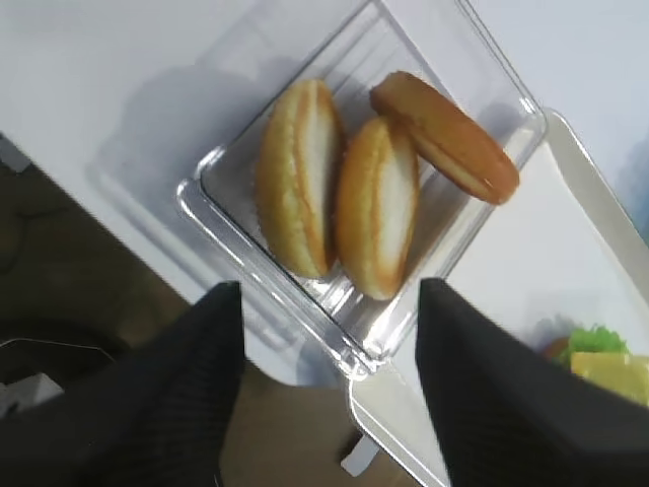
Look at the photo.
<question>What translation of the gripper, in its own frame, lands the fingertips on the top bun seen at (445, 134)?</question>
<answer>2.2 inches right, then 0.9 inches up, then 5.0 inches forward</answer>
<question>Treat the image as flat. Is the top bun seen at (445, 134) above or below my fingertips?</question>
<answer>above</answer>
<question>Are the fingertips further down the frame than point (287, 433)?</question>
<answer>no</answer>
